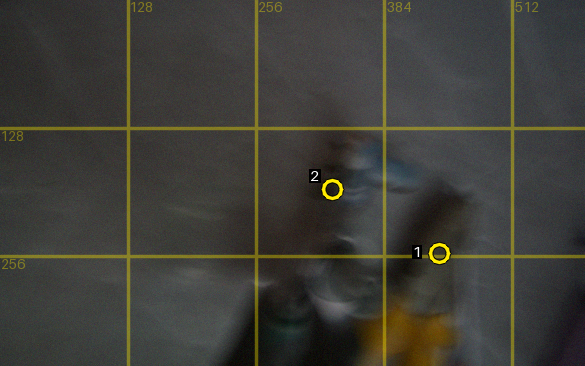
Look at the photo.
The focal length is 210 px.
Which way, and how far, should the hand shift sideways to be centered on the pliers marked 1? 0.08 m right
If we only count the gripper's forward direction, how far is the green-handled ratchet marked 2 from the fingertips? About 0.02 m
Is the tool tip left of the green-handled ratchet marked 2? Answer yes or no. Yes
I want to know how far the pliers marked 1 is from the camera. About 0.10 m
